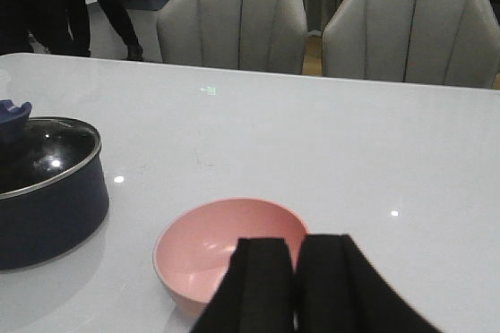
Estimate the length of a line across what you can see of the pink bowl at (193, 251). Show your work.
Actual size ≈ 12.8 cm
Edges: (160, 280), (290, 212)
Size in pixels = sqrt((290 - 160)^2 + (280 - 212)^2) = 147 px
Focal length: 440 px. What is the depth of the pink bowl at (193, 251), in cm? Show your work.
Depth = focal length * actual size / size in pixels = 440 * 12.8 / 147 = 38.3 cm
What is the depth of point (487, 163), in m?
0.608
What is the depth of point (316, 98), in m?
0.814
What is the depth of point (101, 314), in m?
0.387
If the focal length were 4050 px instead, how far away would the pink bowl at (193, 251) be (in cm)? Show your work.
Depth = focal length * actual size / size in pixels = 4050 * 12.8 / 147 = 352.7 cm
